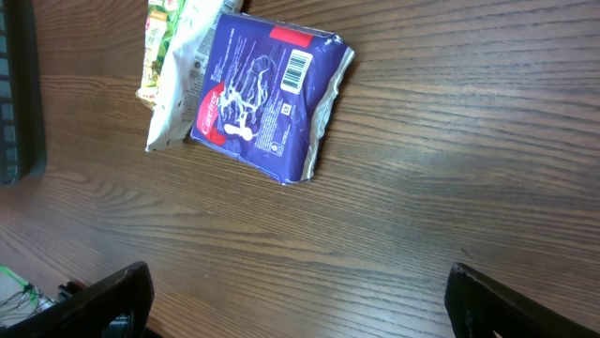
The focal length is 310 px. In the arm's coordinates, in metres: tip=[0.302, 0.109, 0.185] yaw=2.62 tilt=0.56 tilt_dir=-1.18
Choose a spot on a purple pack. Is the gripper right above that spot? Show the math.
Purple pack: at (277, 62)
Where the gripper would land: (396, 189)
Error right in the image: about -0.089 m
Error up in the image: about 0.105 m
Image right, in the arm's axes = (cos(yaw), sin(yaw)) = (cos(2.62), sin(2.62)) = (-0.867, 0.498)
Image up, in the arm's axes = (-sin(yaw), cos(yaw)) = (-0.498, -0.867)
Move = error right * image right + error up * image up = -0.089 * (-0.867, 0.498) + 0.105 * (-0.498, -0.867) = (0.025, -0.135) m
New position = tip + move = (0.302, 0.109) + (0.025, -0.135) = (0.327, -0.026) m
Distance to move = sqrt(0.025^2 + (-0.135)^2) = 0.137 m
Lined up (within 0.02 m)? 0.137 >= 0.02, so no
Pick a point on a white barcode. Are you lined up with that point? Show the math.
White barcode: at (301, 59)
Where the gripper would land: (396, 189)
Error right in the image: about -0.069 m
Error up in the image: about 0.106 m
Image right, in the arm's axes = (cos(yaw), sin(yaw)) = (cos(2.62), sin(2.62)) = (-0.867, 0.498)
Image up, in the arm's axes = (-sin(yaw), cos(yaw)) = (-0.498, -0.867)
Move = error right * image right + error up * image up = -0.069 * (-0.867, 0.498) + 0.106 * (-0.498, -0.867) = (0.007, -0.126) m
New position = tip + move = (0.302, 0.109) + (0.007, -0.126) = (0.309, -0.017) m
Distance to move = sqrt(0.007^2 + (-0.126)^2) = 0.126 m
Lined up (within 0.02 m)? 0.126 >= 0.02, so no
